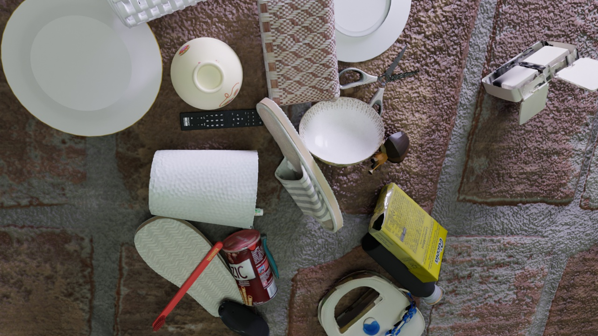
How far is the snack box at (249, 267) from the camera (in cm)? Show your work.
Edge pixels: (237, 231), (265, 302)
True size parallel to the image plane ≈ 13.9 cm
Apparent size = √((265 - 237)² + (302 - 231)²) = 76 px
Focal length ≈ 430 px
Depth = focal length · true size / apparent size = 430 · 13.9 / 76 = 78.6 cm
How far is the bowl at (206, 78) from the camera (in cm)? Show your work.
Edge pixels: (206, 37), (206, 110)
True size parallel to the image plane ≈ 11.6 cm
Apparent size = 110 - 37 = 73 px
Depth = focal length · true size / apparent size = 430 · 11.6 / 73 = 68.3 cm
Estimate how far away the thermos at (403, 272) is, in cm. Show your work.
Edge pixels: (361, 240), (440, 299)
True size parallel to the image plane ≈ 20.4 cm
Apparent size = √((440 - 361)² + (299 - 240)²) = 99 px
Depth = focal length · true size / apparent size = 430 · 20.4 / 99 = 88.6 cm
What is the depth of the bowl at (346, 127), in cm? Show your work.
Edge pixels: (298, 131), (384, 131)
True size parallel to the image plane ≈ 15.0 cm
Apparent size = 384 - 298 = 86 px
Depth = focal length · true size / apparent size = 430 · 15.0 / 86 = 75.0 cm
